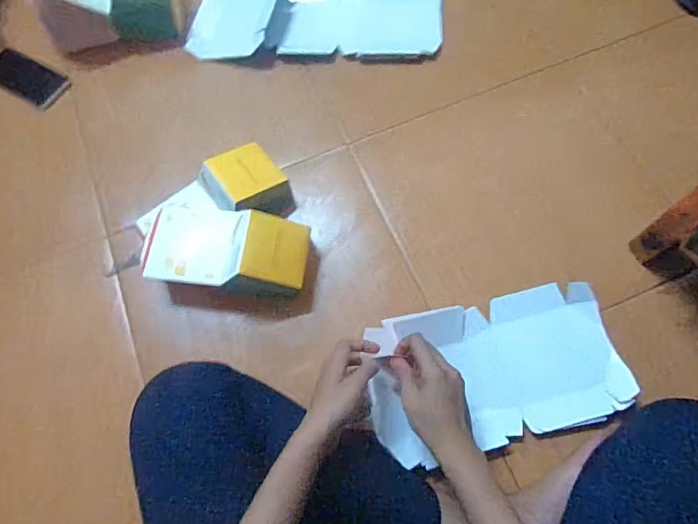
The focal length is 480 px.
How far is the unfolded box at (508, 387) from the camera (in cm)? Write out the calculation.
Edge pixels: (373, 427), (621, 357)
True size ≈ 32.9 cm
Size in the image = √((621 - 373)² + (427 - 357)²) = 258 px
Depth = focal length × true size / size in the image = 480 × 32.9 / 258 = 61.2 cm
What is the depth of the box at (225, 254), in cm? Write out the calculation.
Edge pixels: (144, 239), (307, 256)
True size ≈ 22.8 cm
Size in the image = √((307 - 144)² + (256 - 239)²) = 164 px
Depth = focal length × true size / size in the image = 480 × 22.8 / 164 = 66.7 cm
